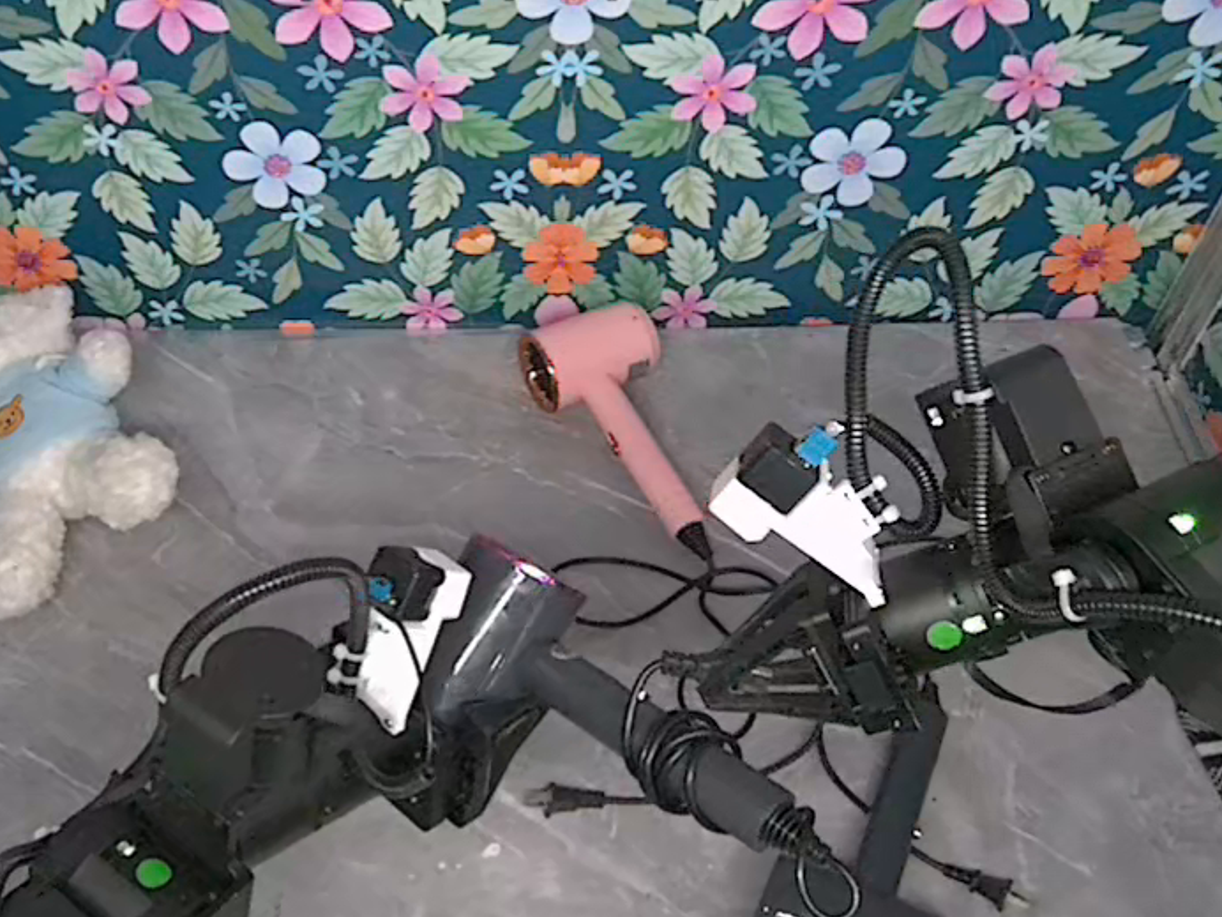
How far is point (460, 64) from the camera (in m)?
1.050
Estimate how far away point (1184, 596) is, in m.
0.489
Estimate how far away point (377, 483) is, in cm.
112.5
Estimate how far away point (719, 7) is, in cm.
101.7
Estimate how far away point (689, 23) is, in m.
1.018
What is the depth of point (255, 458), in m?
1.136
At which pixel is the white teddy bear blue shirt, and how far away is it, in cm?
(30, 393), 106.7 cm
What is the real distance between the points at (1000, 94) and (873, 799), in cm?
58.3
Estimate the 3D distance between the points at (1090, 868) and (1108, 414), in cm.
49.6
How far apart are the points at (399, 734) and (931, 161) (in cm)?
73.7
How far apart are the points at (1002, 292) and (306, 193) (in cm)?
66.0
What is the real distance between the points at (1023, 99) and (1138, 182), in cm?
15.3
